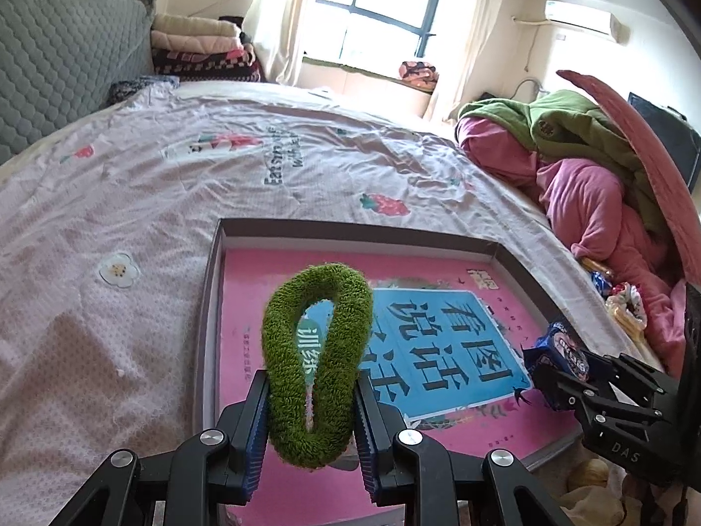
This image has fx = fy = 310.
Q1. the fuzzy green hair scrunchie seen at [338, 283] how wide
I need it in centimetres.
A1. 4

